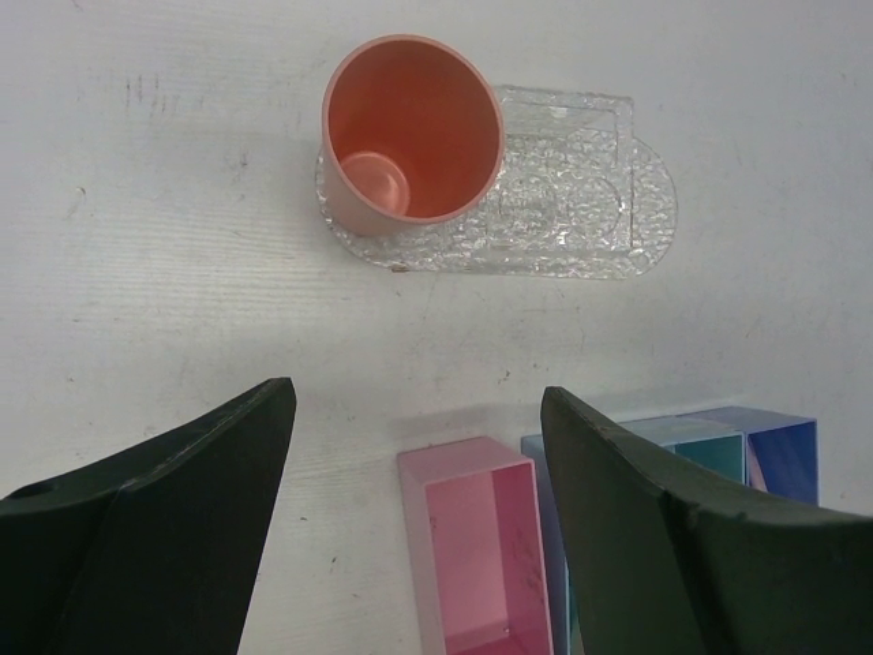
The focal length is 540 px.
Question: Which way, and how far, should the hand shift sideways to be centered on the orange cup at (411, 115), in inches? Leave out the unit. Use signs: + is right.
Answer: -0.4

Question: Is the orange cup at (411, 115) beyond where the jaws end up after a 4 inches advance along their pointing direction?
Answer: yes

